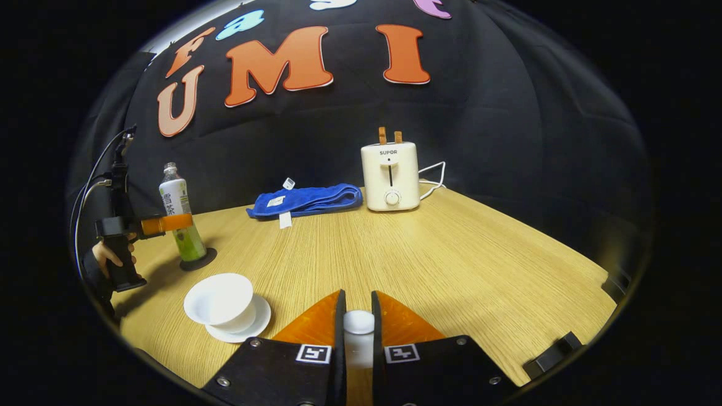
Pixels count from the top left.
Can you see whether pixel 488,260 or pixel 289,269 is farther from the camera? pixel 289,269
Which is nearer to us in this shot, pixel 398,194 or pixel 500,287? pixel 500,287
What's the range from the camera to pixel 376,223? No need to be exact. 412 mm
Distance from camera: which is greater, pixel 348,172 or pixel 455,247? pixel 348,172
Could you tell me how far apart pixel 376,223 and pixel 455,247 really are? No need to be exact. 181 mm
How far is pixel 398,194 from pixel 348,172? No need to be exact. 275 mm
